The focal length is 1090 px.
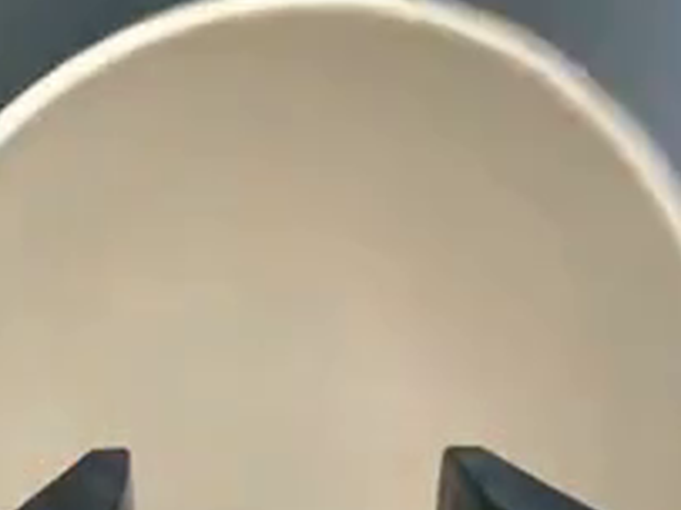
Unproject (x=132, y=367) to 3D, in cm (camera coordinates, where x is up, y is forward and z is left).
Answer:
(-2.3, 21.5, 4.2)

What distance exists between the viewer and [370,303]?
22.3 cm

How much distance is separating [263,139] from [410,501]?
89 mm

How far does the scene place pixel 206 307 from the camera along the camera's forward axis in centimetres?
21.9

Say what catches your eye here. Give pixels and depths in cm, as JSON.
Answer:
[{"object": "olive-brown bowl", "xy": [286, 424], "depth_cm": 22.9}]

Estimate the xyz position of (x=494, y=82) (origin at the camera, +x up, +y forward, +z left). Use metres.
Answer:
(0.026, 0.172, -0.023)

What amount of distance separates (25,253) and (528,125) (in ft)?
0.279

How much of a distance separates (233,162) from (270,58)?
29mm

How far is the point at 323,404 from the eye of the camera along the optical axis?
231mm

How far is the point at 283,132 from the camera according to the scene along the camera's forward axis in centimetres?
18.9

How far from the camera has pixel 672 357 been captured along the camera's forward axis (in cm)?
19.5

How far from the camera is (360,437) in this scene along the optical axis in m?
0.232

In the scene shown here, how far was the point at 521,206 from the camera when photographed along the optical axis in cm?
19.3

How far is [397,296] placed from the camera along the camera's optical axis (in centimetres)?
22.1
